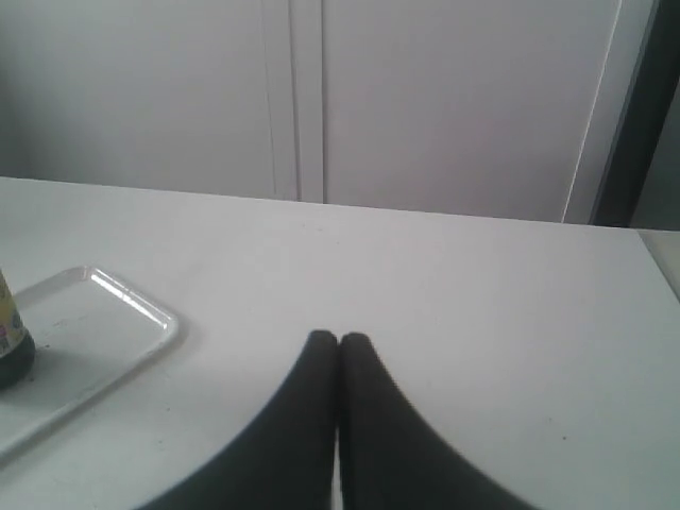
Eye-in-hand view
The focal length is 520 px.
- the tray located at <96, 330> distance to camera: 533 millimeters
- true distance the surface at <166, 396> to the tray located at <96, 330>: 126 millimeters
- distance between the surface at <39, 356> and the surface at <94, 329>: 52 millimeters
